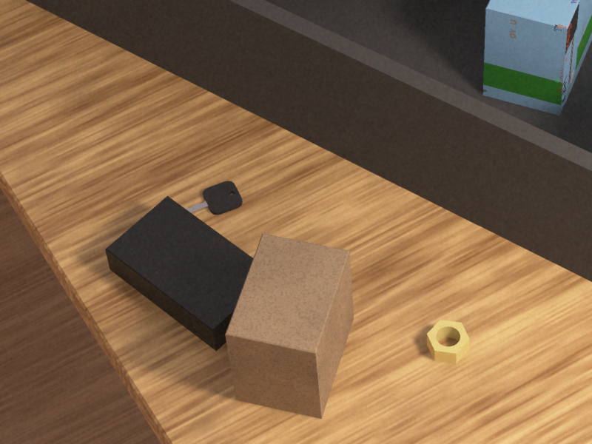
<question>Estimate the distance from the camera to the point at (x=337, y=79). No need to be exact.</question>
<answer>1.3 m.</answer>
<question>Please tell me the depth of the nut seen at (x=451, y=332) as seen from the camera. No need to be exact.</question>
<answer>1.3 m.</answer>
<question>Tell me how far into the scene the point at (x=311, y=64) sits, measured from the camera. No need to be exact.</question>
<answer>1.3 m.</answer>
